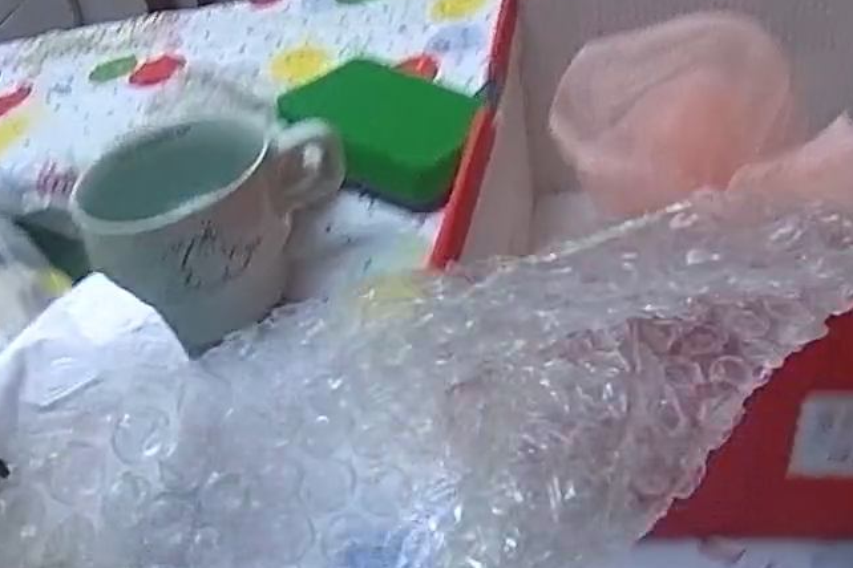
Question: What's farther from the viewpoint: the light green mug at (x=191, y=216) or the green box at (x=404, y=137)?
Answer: the green box

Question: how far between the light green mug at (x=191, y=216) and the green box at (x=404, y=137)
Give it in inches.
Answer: 5.1 inches

